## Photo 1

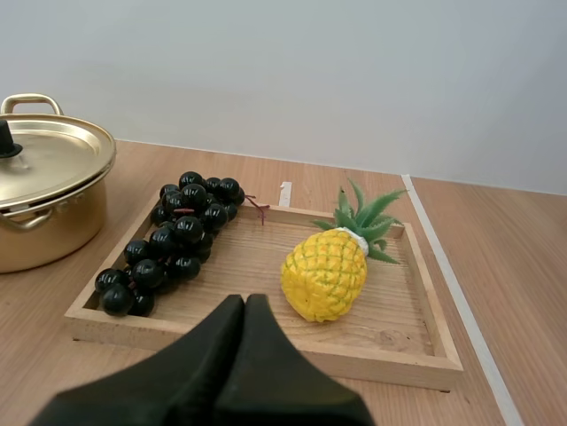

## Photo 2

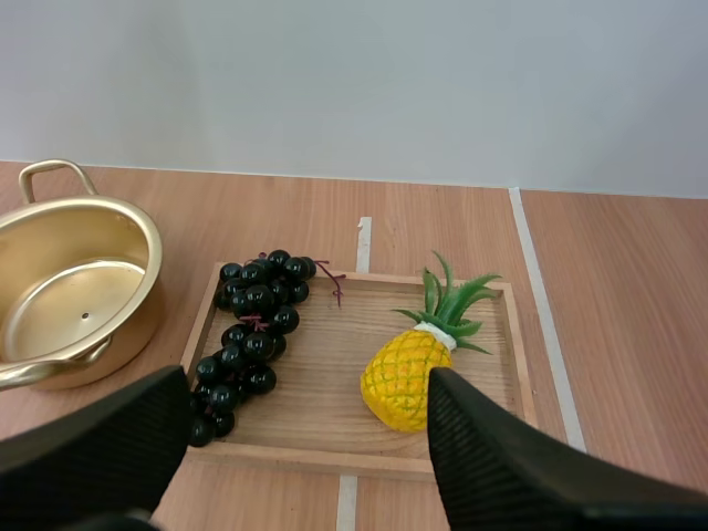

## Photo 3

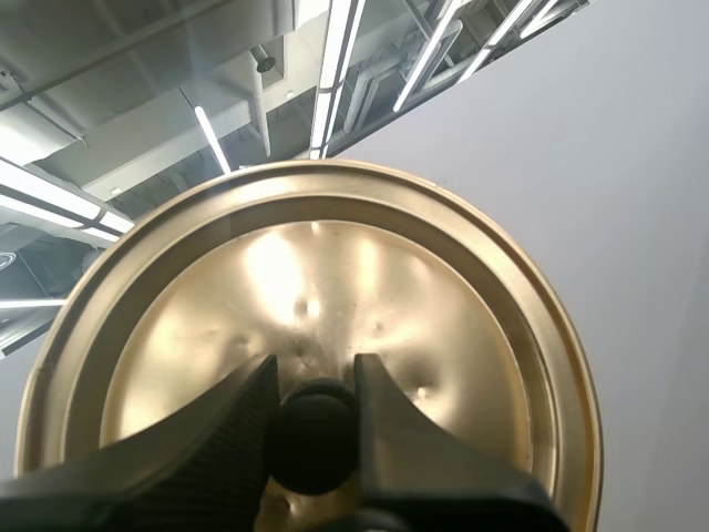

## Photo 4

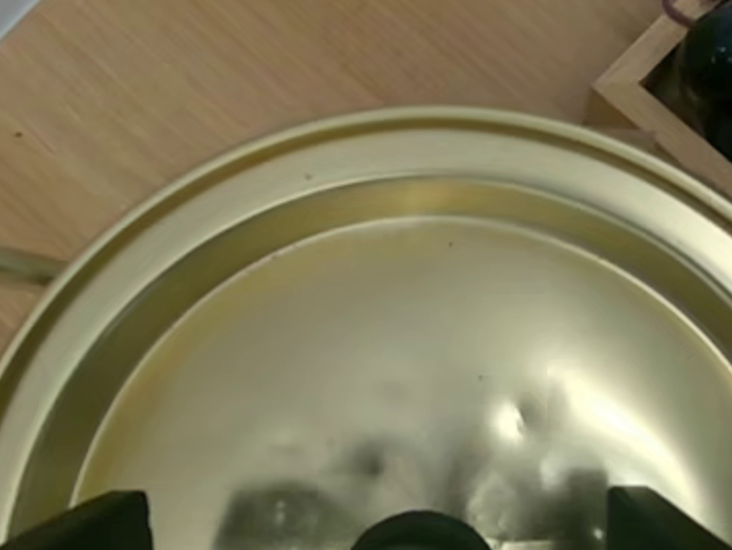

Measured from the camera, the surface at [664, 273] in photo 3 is 0.372 m away.
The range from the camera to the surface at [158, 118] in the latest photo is 0.243 m.
